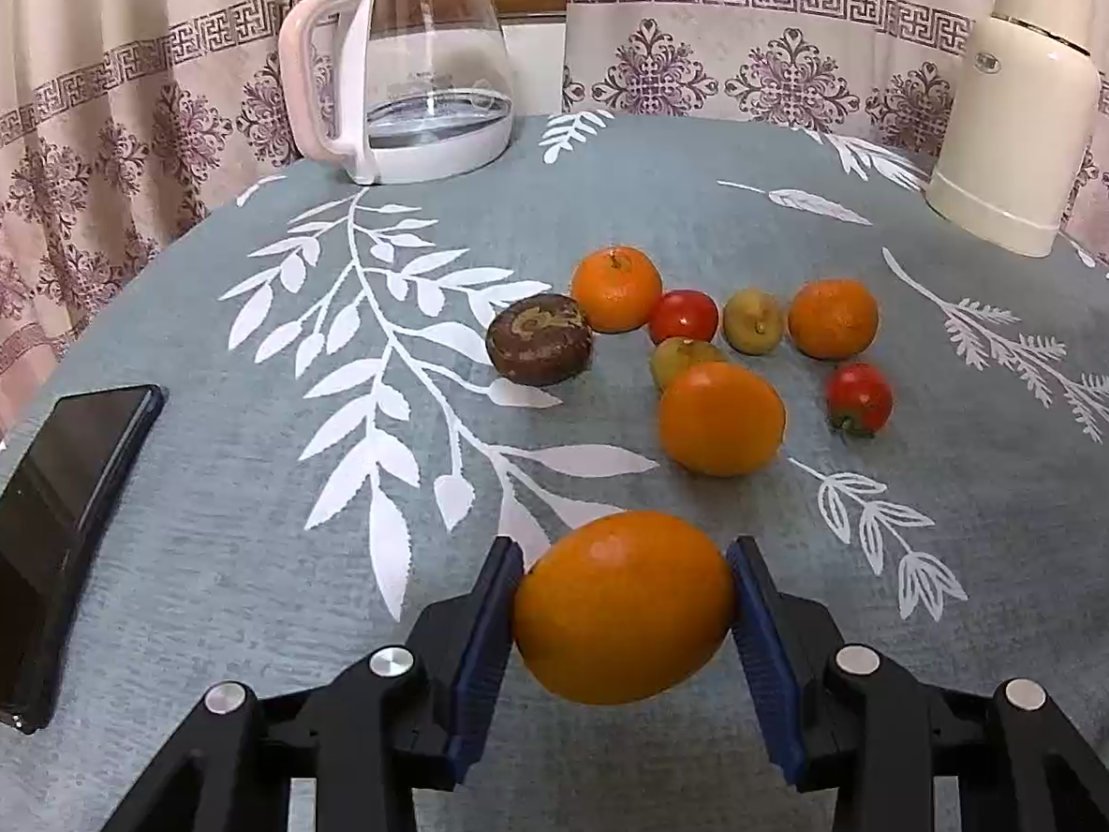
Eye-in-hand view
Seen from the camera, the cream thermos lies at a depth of 31 cm.
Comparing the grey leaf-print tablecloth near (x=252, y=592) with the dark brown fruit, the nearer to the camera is the grey leaf-print tablecloth.
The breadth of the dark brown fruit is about 4 cm.
